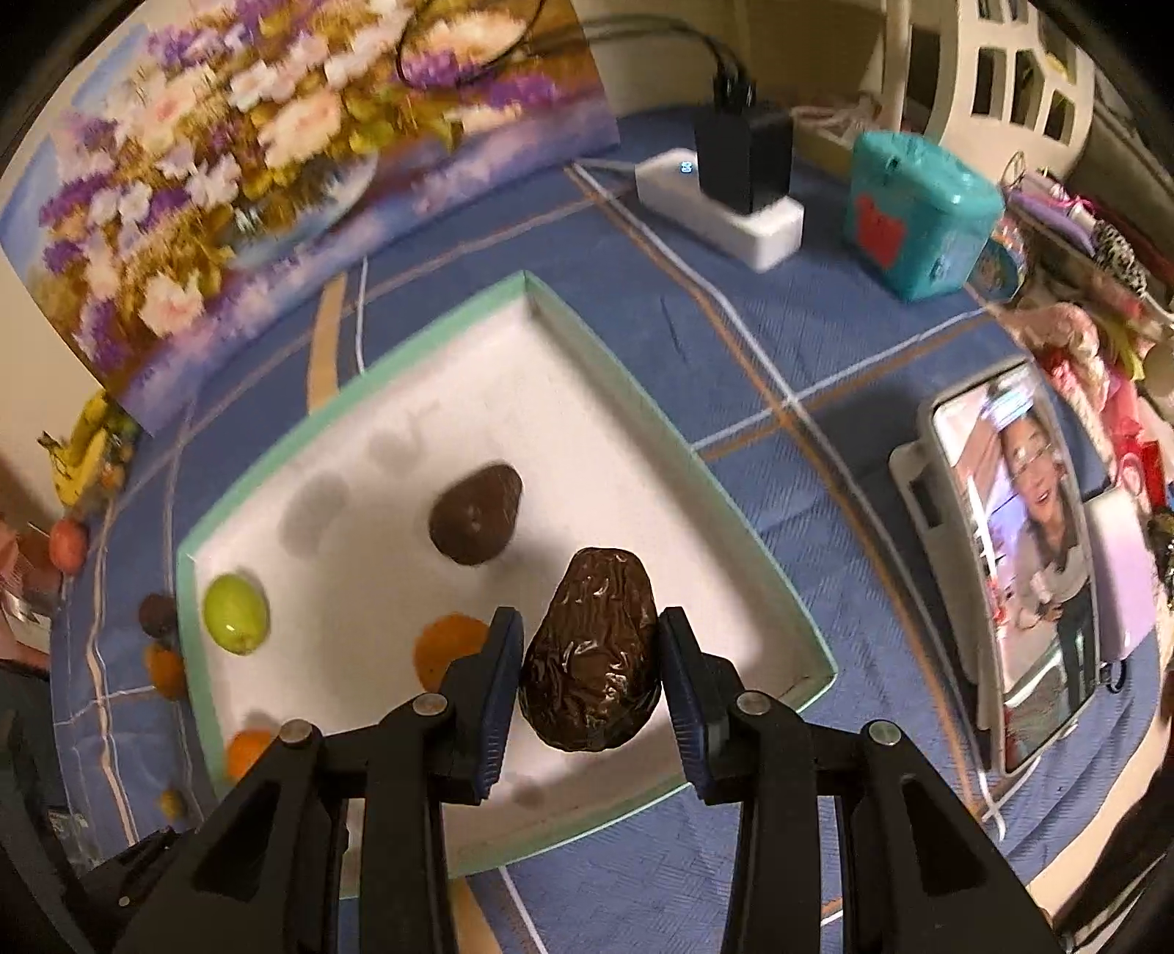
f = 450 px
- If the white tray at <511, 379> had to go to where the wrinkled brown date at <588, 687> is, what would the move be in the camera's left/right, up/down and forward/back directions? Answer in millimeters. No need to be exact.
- 37 mm to the right, then 103 mm down, then 122 mm back
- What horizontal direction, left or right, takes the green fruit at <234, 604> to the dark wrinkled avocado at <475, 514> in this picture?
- right
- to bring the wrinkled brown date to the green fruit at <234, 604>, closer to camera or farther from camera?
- farther
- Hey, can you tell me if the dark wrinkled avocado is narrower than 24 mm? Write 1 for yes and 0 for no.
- 0
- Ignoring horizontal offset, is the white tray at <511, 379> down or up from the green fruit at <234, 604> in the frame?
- up
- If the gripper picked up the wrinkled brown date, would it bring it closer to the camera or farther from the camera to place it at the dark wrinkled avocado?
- farther
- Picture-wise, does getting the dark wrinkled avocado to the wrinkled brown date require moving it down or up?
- down
